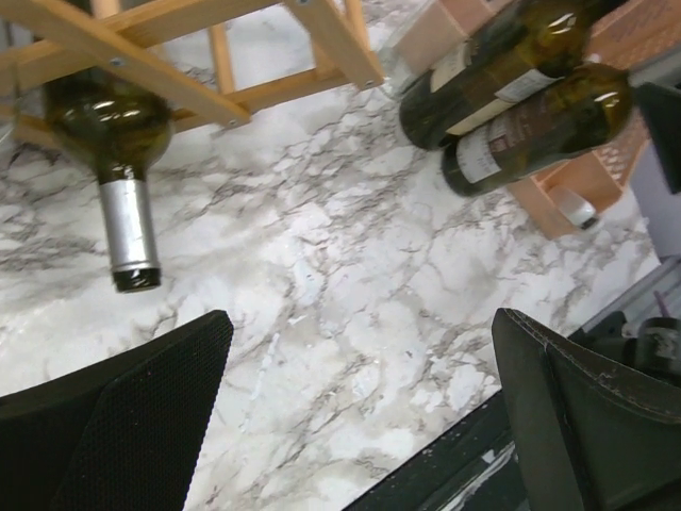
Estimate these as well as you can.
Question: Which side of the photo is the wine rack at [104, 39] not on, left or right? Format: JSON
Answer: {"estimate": "right"}

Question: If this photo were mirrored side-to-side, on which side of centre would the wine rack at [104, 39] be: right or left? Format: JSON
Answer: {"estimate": "right"}

